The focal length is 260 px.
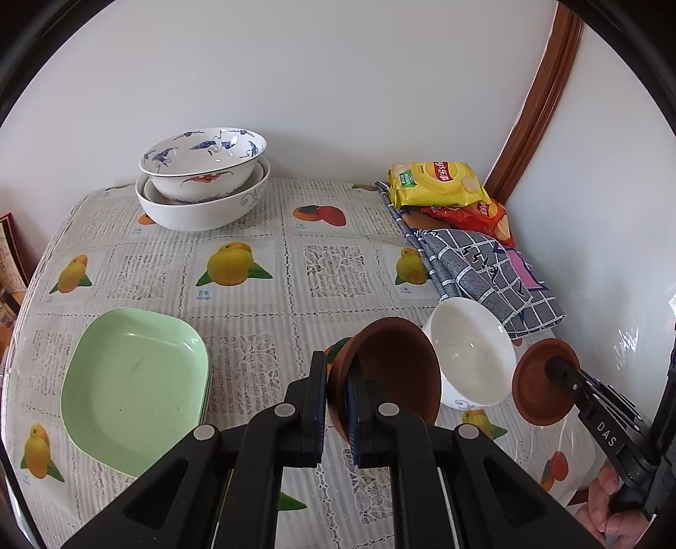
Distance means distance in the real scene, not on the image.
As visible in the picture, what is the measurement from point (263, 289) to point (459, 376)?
248 mm

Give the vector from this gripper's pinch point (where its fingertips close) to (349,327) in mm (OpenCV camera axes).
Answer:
(17, 2, 150)

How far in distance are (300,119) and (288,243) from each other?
0.24m

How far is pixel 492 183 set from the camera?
563 mm

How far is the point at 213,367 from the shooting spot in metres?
0.22

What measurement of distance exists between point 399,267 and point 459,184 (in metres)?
0.21

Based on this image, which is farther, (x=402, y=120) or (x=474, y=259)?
(x=402, y=120)

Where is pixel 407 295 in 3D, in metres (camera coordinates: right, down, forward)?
(0.096, 0.002, 0.330)

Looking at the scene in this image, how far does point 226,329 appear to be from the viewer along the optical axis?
24.5cm

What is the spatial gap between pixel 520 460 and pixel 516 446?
0.91 inches

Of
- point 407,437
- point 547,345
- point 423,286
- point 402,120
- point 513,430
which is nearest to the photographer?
point 407,437

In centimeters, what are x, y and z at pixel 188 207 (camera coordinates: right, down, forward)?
(-16.1, -9.6, 24.3)

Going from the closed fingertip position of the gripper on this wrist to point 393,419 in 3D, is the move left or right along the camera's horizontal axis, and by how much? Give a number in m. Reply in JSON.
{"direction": "right", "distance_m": 0.018}

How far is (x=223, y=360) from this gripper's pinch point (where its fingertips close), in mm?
142

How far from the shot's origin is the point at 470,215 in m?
0.43

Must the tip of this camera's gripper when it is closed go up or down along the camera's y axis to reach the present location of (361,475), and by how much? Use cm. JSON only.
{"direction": "down", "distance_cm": 12.4}

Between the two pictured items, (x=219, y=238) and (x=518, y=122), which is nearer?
(x=219, y=238)

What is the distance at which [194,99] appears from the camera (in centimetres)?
28.9

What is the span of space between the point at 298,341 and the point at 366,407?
0.610 ft

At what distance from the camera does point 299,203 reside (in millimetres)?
403

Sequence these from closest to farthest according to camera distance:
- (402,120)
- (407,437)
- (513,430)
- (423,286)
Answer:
(407,437) < (513,430) < (423,286) < (402,120)

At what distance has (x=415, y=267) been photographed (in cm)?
36.5

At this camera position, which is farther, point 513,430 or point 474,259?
point 474,259

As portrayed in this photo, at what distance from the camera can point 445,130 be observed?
1.457ft

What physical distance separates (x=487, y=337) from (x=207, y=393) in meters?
0.29

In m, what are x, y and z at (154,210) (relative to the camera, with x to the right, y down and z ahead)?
(-0.213, -0.099, 0.243)

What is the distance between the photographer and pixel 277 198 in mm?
401
